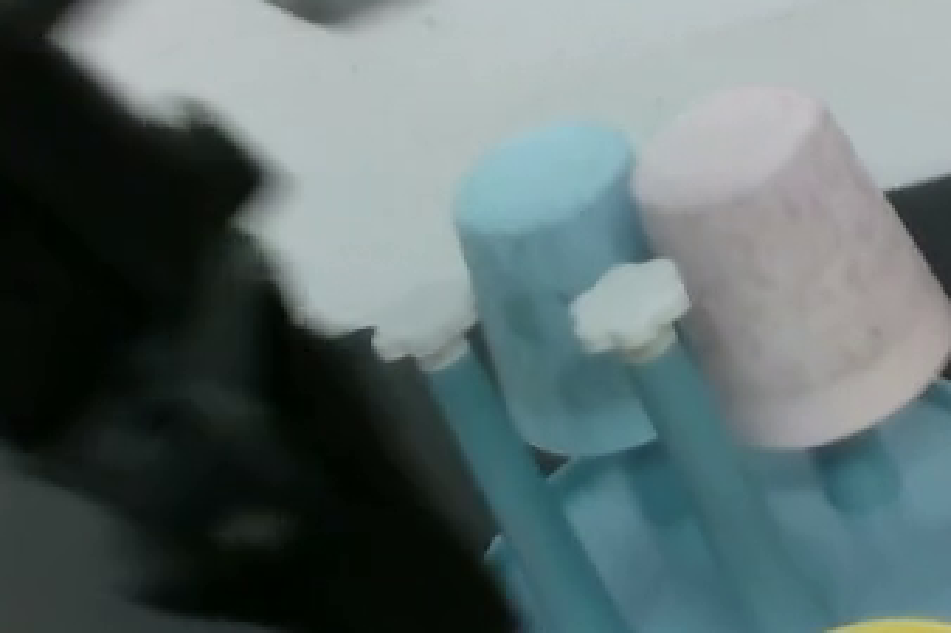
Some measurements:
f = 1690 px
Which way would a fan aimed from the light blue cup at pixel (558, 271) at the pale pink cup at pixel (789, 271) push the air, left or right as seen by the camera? Right.
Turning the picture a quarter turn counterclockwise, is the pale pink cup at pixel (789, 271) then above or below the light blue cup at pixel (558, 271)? Above.
